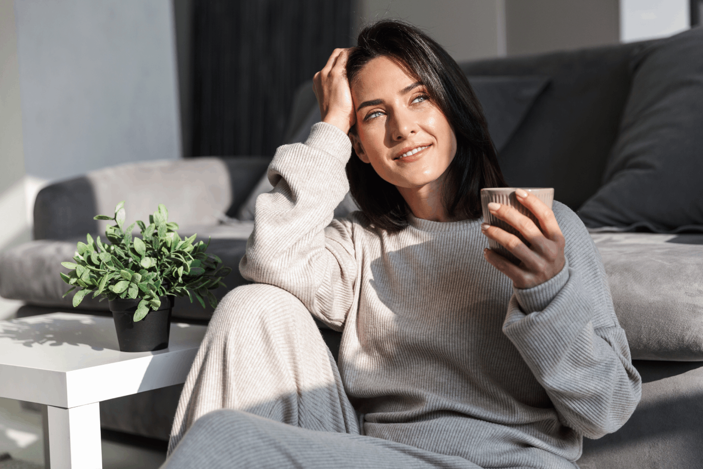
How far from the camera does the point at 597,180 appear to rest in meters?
1.75

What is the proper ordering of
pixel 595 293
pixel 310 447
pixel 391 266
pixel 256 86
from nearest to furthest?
pixel 310 447 < pixel 595 293 < pixel 391 266 < pixel 256 86

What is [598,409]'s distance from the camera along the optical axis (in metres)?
0.81

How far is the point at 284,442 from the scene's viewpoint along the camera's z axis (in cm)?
67

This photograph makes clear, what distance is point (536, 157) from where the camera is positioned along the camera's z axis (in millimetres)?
1838

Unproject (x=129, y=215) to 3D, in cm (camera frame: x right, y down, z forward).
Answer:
(-72, -6, 210)

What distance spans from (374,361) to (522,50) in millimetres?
2812

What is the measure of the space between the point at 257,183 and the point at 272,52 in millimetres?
2174

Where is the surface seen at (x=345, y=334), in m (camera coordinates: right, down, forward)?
(-0.01, 0.16, 1.04)

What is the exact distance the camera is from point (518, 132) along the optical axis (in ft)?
6.21

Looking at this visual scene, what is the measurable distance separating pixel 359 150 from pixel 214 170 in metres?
1.29

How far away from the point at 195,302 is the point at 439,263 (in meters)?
0.67

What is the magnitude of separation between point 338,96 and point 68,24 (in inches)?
81.8

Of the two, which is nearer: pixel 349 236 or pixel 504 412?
pixel 504 412

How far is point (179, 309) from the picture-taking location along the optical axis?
149 centimetres

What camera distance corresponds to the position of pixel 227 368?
88 centimetres

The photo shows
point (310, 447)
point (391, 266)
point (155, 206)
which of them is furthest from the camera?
point (155, 206)

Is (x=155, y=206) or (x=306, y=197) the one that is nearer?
(x=306, y=197)

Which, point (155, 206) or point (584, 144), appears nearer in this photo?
point (584, 144)

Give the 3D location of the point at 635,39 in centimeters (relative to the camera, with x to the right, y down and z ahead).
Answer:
(139, -95, 315)

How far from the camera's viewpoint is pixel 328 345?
1261 mm

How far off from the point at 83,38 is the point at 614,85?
215 cm

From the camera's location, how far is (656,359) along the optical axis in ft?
3.26
